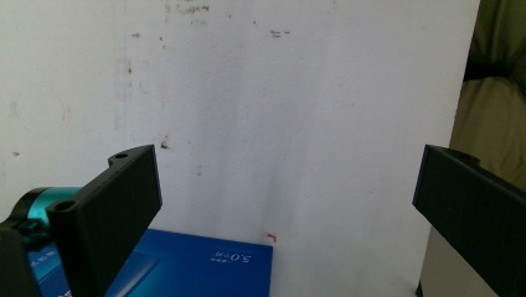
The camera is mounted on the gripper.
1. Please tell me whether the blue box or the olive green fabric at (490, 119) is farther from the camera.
The olive green fabric.
